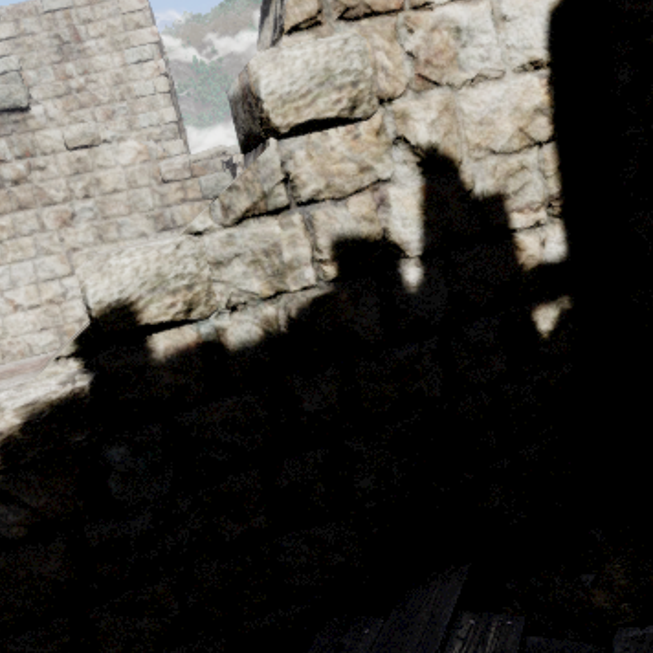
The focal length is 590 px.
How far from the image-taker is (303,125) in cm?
333

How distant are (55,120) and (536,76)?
10079mm

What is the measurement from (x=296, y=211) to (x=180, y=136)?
14.8m

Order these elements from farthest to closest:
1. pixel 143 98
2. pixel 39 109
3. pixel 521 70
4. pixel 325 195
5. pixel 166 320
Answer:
pixel 143 98 > pixel 39 109 > pixel 521 70 > pixel 325 195 > pixel 166 320

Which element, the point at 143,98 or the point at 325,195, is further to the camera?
the point at 143,98

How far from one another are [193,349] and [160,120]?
1441cm

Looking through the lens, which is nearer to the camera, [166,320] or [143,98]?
[166,320]

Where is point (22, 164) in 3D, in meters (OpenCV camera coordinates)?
(-5.94, -3.17, 10.92)

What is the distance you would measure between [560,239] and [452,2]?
1.61m

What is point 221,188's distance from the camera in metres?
12.2

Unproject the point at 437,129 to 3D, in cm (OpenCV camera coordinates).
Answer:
(64, -119, 365)

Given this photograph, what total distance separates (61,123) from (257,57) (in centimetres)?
957

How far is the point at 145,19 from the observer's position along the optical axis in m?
15.5

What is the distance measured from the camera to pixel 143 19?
608 inches

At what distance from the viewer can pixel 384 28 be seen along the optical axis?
3465 mm

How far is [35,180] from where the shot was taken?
11021mm

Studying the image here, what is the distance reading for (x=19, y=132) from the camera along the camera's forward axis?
35.6 feet

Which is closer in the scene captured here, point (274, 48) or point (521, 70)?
point (274, 48)

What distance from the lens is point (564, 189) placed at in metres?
4.01

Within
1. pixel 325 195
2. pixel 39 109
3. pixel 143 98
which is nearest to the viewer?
pixel 325 195

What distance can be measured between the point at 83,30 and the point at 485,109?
15206mm

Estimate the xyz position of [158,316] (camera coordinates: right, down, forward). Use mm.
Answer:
(-936, -57, 3152)

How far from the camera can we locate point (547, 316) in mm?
4083
